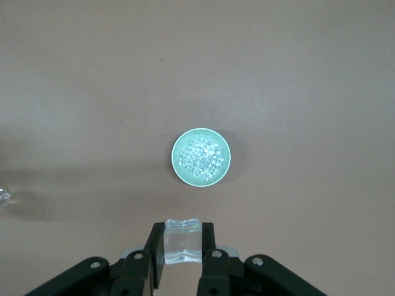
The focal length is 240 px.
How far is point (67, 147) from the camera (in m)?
0.599
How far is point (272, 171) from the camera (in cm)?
59.4
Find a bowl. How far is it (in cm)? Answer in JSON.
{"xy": [178, 168], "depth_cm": 56.3}
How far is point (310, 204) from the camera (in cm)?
59.9
